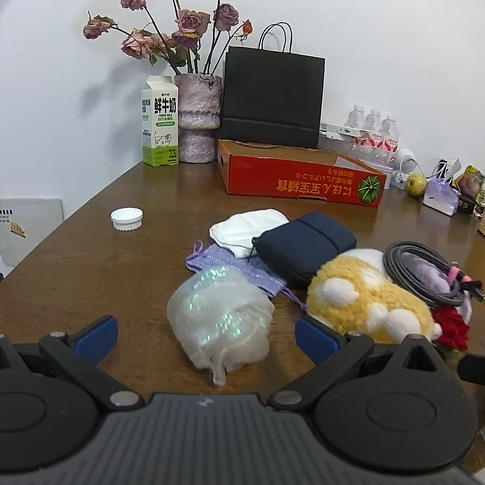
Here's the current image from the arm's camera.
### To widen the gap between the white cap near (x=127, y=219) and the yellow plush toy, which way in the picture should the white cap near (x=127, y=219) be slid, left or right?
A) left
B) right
A

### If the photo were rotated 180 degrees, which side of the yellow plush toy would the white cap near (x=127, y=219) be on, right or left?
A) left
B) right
B

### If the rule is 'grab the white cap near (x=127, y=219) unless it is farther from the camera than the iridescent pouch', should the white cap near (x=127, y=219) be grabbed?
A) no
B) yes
A

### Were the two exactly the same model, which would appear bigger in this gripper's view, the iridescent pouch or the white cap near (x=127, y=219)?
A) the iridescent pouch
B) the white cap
A

